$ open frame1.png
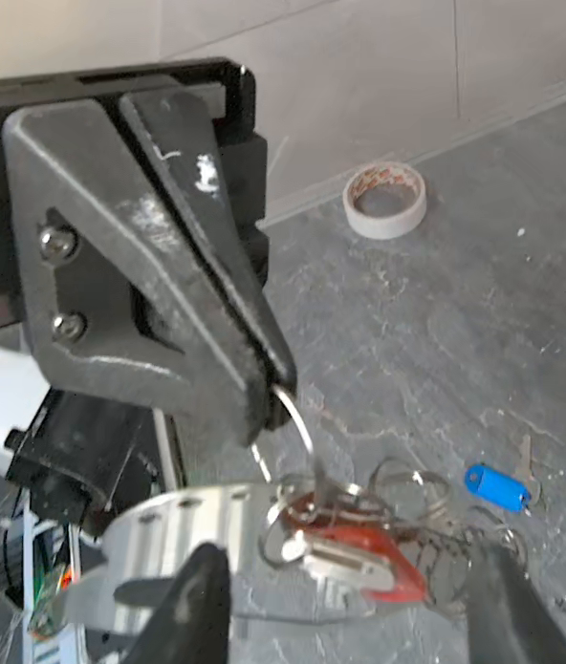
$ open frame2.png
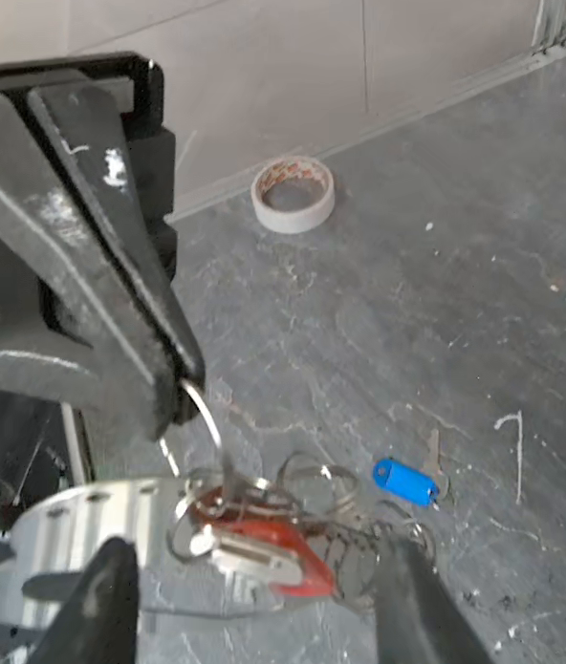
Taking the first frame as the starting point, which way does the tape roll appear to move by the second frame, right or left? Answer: Left.
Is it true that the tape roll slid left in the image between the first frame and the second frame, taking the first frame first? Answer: Yes.
